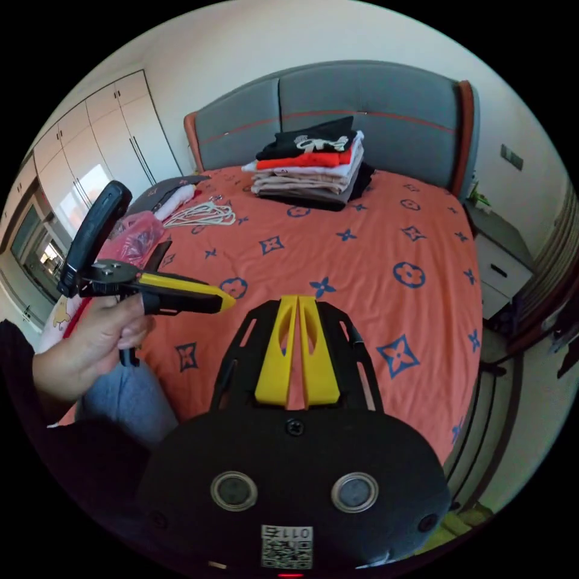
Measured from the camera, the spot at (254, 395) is 6.1cm away.
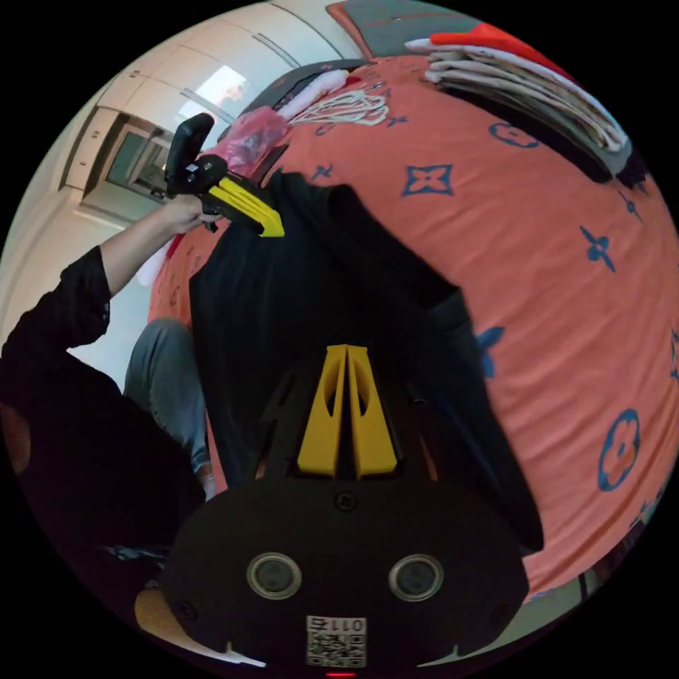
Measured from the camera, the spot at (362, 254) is 21.5cm away.
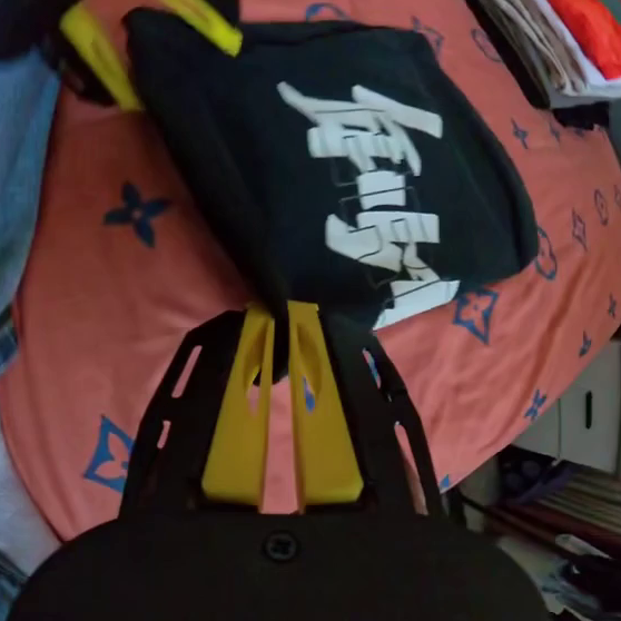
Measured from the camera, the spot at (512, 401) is 37.8cm away.
